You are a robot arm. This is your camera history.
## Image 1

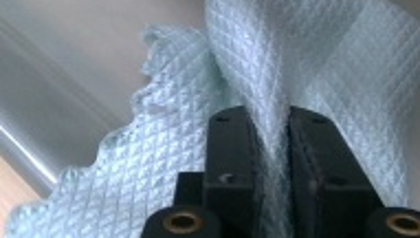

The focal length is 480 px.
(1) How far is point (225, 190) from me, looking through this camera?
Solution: 7.3 cm
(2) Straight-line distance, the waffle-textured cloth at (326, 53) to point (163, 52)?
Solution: 3.9 cm
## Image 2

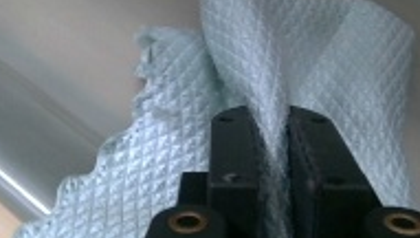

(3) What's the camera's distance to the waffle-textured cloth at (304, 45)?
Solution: 11.8 cm
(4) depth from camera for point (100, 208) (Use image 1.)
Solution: 9.4 cm
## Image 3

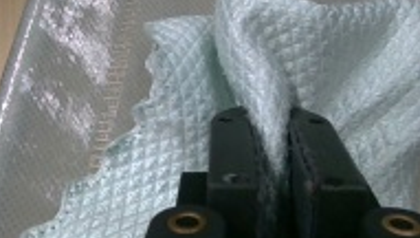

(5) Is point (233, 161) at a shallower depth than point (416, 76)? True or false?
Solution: True
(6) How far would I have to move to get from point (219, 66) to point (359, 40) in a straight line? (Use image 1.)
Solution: 3.6 cm
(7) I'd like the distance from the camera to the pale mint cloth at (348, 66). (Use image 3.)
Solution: 16.0 cm
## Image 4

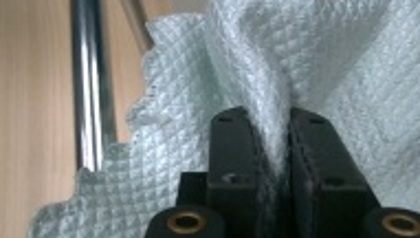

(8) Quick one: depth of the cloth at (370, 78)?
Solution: 15.2 cm
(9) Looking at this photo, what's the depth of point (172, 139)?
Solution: 13.0 cm
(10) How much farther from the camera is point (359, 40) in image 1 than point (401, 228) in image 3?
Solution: 4.5 cm
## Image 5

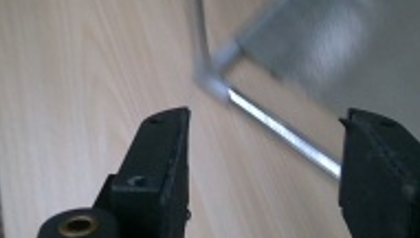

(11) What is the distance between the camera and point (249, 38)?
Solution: 30.5 cm
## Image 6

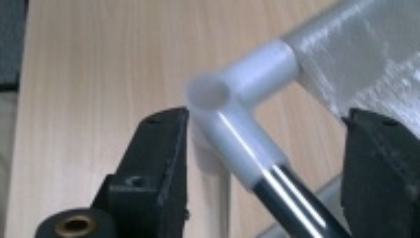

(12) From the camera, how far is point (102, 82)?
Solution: 35.3 cm
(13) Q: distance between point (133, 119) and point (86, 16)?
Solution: 10.5 cm
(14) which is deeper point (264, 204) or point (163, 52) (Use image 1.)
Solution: Point (163, 52)
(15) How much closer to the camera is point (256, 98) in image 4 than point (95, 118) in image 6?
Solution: 22.2 cm
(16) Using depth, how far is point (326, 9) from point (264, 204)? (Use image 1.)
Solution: 5.8 cm
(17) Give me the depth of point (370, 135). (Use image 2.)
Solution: 10.3 cm
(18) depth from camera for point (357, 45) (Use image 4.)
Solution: 15.5 cm
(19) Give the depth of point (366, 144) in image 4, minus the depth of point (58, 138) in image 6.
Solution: -19.6 cm
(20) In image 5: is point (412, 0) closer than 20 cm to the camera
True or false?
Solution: False
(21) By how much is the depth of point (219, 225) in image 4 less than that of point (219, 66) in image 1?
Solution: 4.4 cm
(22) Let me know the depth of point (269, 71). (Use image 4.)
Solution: 12.2 cm
